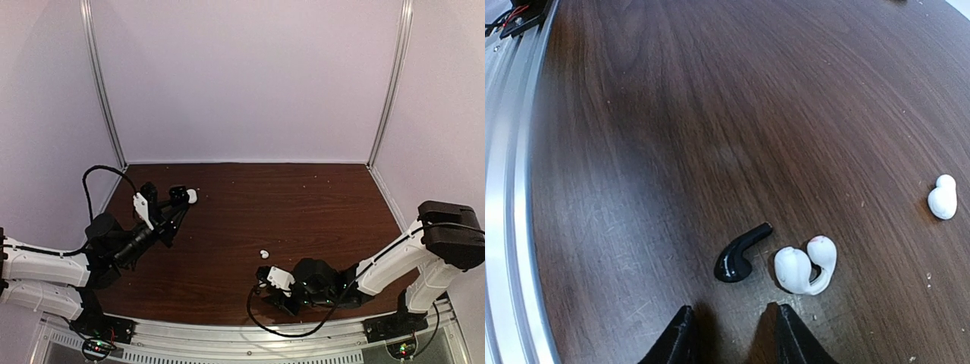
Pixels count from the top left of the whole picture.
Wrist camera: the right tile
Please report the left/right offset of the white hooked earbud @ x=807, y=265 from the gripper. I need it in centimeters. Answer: 2.9 cm to the right, approximately.
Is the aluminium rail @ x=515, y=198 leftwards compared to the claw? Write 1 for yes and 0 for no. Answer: 1
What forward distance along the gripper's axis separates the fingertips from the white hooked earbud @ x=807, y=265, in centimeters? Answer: 1.4 cm ahead.
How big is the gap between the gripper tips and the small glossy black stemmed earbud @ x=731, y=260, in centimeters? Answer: roughly 2.4 cm
